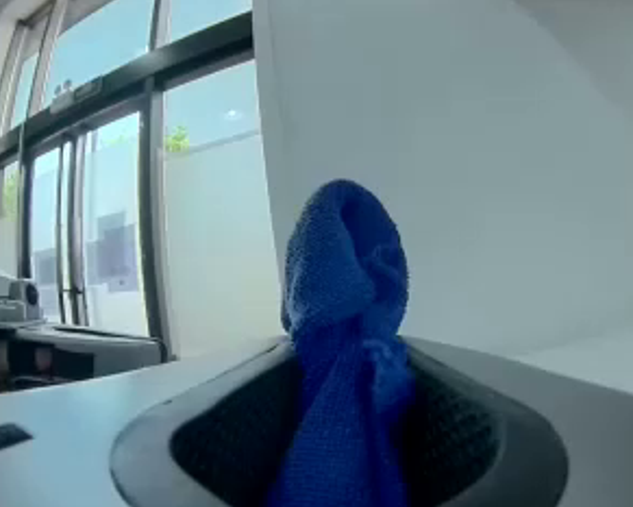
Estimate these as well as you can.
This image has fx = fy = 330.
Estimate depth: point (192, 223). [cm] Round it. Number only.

183

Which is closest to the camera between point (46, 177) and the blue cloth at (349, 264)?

blue cloth at (349, 264)

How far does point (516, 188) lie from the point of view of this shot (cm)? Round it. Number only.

107

